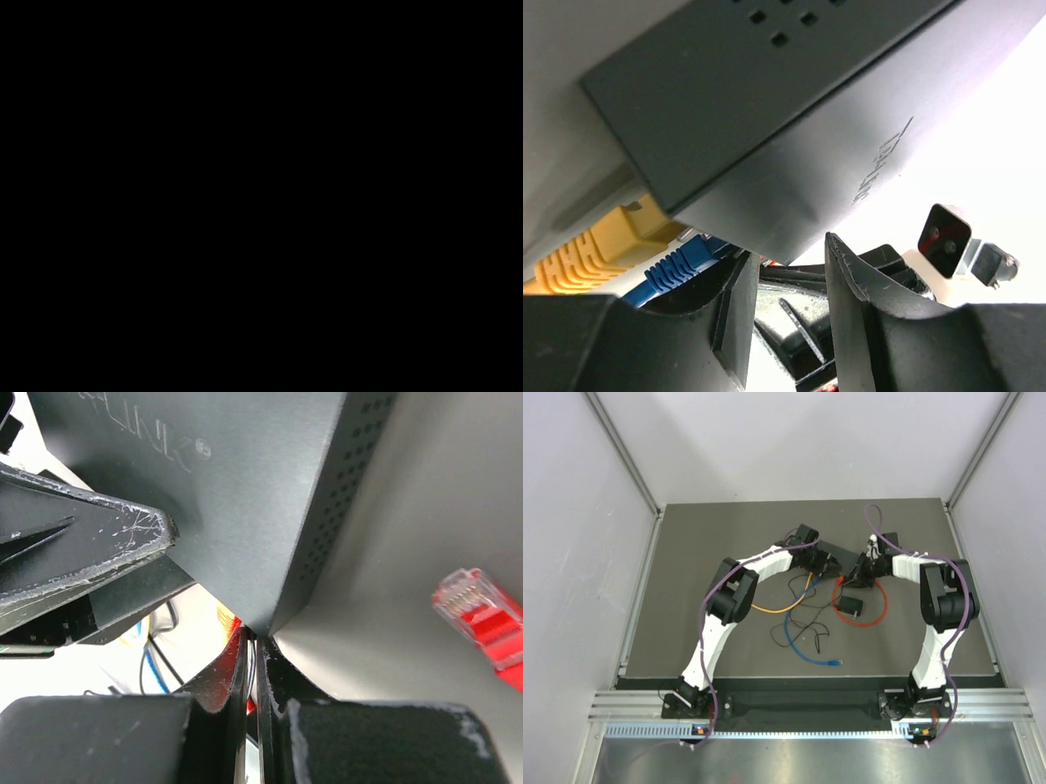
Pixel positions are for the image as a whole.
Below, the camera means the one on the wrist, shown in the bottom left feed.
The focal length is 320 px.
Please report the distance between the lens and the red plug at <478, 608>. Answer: approx. 8.0 centimetres
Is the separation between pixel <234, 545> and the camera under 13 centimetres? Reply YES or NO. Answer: YES
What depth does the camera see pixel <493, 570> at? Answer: approx. 8.0 centimetres
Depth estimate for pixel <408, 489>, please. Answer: approx. 8.6 centimetres
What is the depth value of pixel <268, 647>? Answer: approx. 11.4 centimetres
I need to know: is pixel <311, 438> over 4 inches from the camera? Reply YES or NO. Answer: NO
